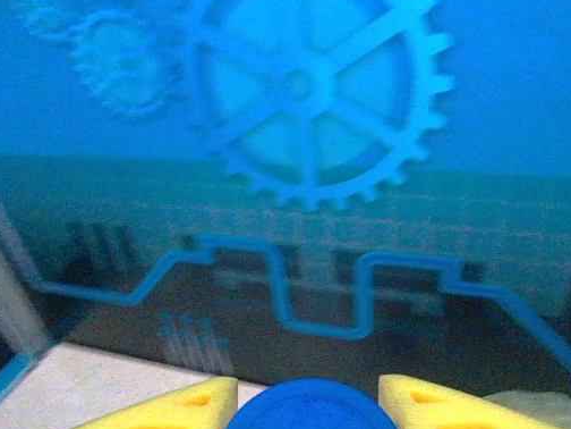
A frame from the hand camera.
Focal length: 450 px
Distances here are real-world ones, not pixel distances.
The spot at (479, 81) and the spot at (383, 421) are 15.3 in apart.
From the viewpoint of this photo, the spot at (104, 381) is 30.6 in away.
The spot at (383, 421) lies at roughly 2.7 in from the camera.
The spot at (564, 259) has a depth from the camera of 17.5 in.
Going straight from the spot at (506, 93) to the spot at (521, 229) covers 5.6 in.
